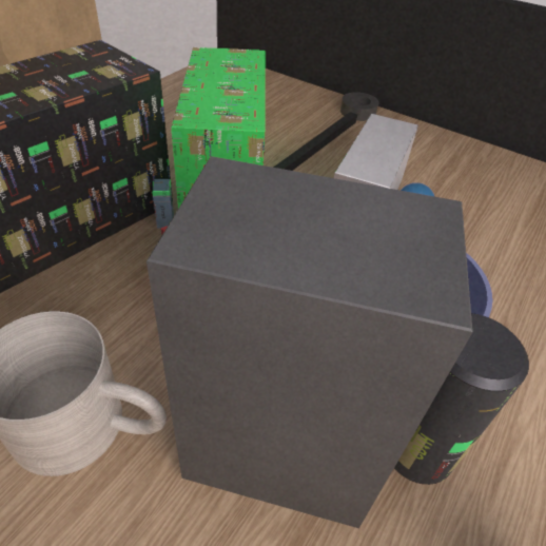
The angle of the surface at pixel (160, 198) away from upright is 0°.
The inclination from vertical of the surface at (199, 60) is 90°.
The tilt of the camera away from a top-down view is 44°.
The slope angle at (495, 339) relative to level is 0°.
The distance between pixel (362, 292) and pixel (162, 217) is 37.1 cm.
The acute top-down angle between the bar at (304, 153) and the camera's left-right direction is 54°.
